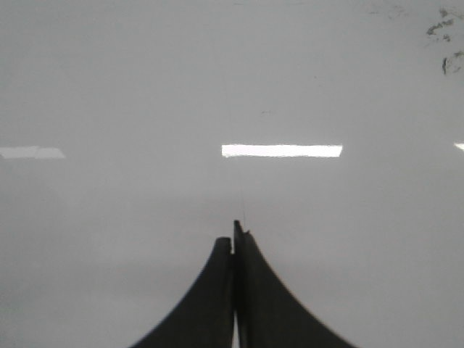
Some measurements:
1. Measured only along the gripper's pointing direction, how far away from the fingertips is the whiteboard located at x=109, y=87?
232mm
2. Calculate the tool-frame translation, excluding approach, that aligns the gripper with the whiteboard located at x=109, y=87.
left 114mm / up 23mm
